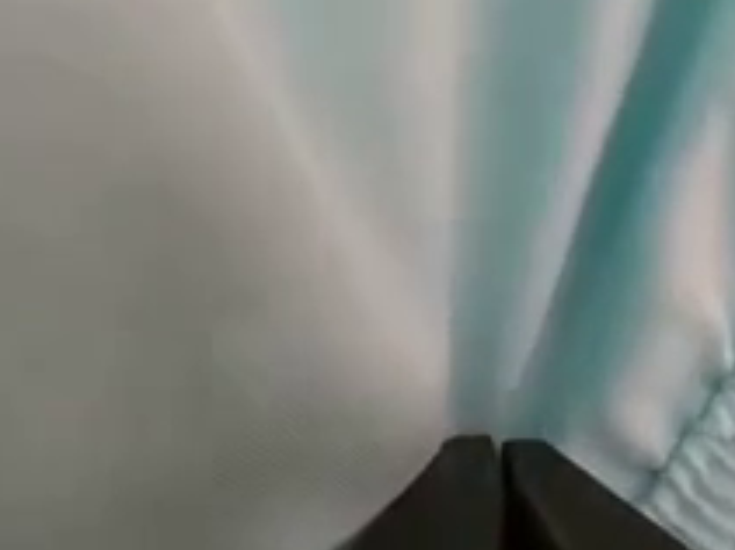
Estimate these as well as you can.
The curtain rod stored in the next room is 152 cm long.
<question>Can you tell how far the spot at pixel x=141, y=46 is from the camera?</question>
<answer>0.101 metres</answer>
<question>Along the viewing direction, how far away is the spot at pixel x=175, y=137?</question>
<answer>0.104 metres</answer>
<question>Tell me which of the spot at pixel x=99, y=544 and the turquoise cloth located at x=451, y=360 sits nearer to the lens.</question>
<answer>the spot at pixel x=99, y=544</answer>
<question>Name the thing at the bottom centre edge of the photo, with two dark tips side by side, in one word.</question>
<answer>Gripper</answer>
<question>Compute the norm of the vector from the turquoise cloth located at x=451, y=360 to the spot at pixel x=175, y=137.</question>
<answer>0.041 metres</answer>
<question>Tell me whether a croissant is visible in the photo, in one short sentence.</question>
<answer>No, there is no croissant visible.</answer>
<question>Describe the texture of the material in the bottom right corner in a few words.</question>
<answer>Gathered, with small puckered ruffles</answer>
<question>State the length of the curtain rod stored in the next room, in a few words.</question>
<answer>152 cm</answer>
